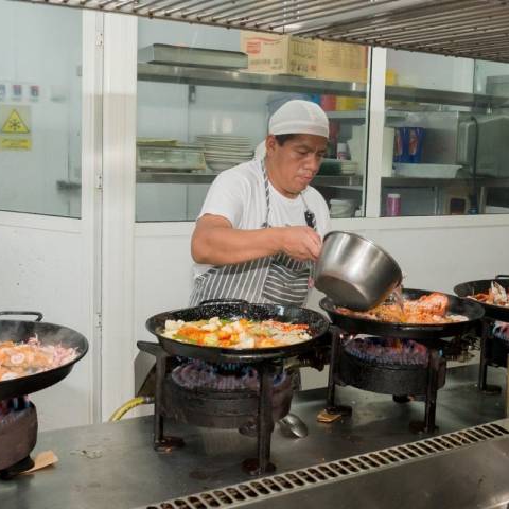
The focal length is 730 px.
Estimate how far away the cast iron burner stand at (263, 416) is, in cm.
156.6
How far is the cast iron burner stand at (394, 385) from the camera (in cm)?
182.5
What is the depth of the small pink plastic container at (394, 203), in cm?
397.1
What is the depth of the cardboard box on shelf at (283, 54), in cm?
359.2
